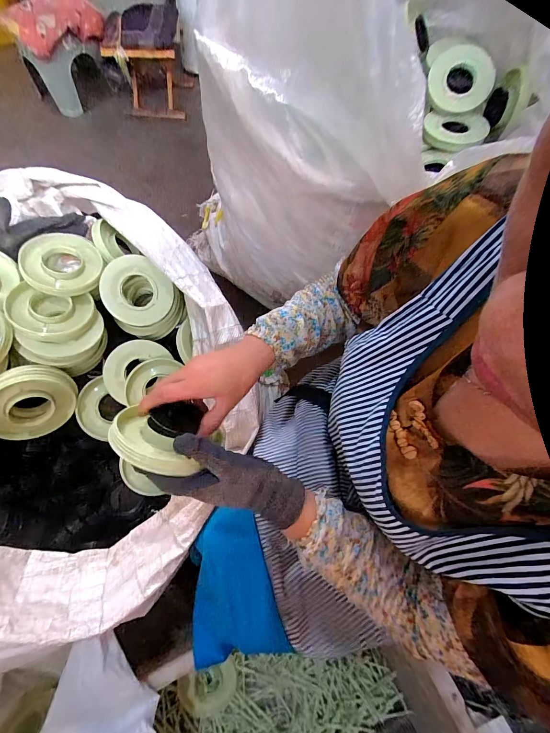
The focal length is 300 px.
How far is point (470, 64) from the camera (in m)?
0.623
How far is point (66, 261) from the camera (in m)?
0.541
